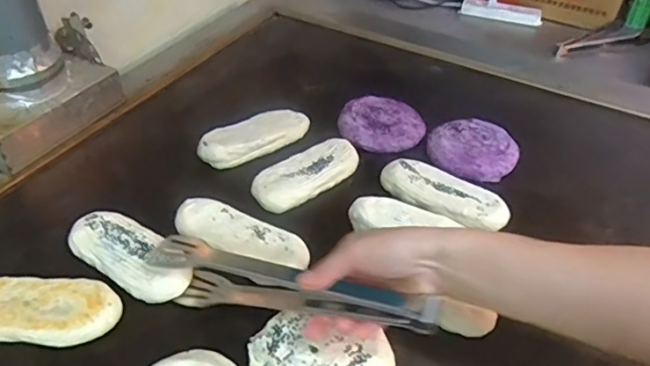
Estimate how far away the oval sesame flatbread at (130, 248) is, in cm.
55.2
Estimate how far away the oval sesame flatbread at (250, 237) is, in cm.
57.5
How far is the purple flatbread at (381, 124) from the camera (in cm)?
74.7
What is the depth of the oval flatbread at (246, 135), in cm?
71.6
